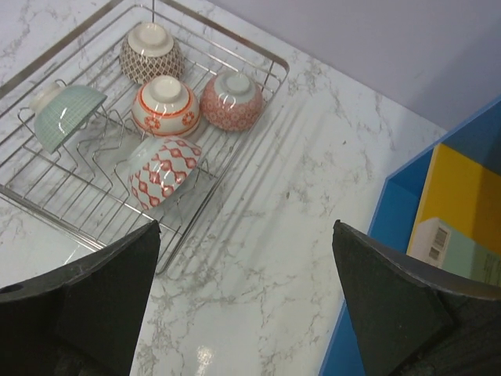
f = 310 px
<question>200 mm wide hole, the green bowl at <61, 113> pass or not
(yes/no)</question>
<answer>yes</answer>
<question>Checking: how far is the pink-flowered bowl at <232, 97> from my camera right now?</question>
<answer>around 498 mm</answer>
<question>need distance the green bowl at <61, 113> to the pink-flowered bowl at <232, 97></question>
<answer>around 245 mm</answer>
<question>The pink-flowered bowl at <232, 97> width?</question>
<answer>around 103 mm</answer>
